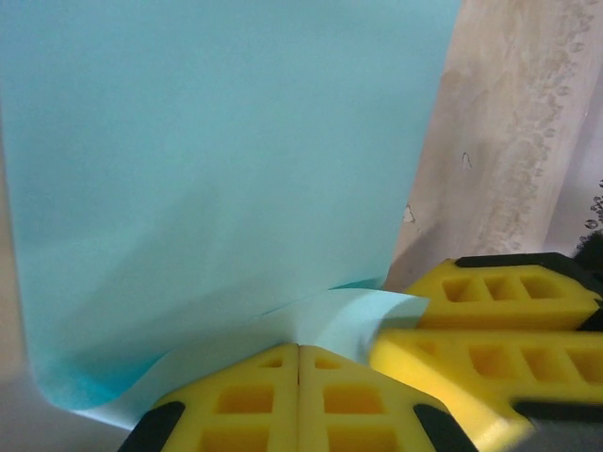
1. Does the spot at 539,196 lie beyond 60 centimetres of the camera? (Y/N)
N
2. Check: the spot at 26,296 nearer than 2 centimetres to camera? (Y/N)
N
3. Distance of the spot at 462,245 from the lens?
about 19.0 centimetres
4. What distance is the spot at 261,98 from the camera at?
about 6.3 centimetres
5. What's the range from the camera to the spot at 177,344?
about 6.5 centimetres
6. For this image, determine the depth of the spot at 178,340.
about 6.5 centimetres
